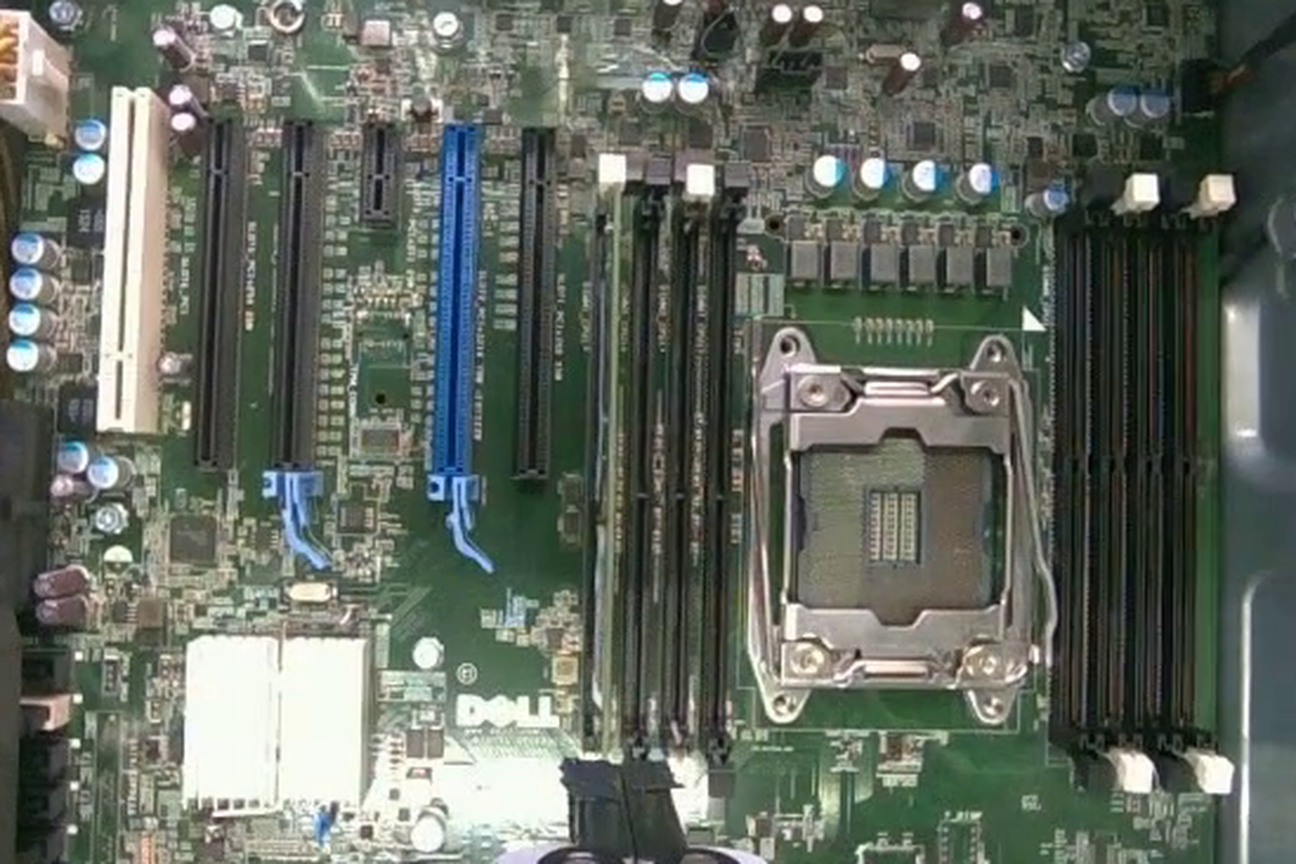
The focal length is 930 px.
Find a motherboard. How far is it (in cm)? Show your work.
Pixel: (640, 364)
Edge pixels: (57, 480), (1213, 462)
Span in pixels = sqrt((1213 - 57)**2 + (480 - 462)**2) = 1156 px
Physical span ~ 30.2 cm
Distance = focal length * physical span / span in pixels = 930 * 30.2 / 1156 = 24.3 cm
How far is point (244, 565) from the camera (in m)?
0.240
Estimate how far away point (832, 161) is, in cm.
24.1
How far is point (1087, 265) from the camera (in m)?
0.248
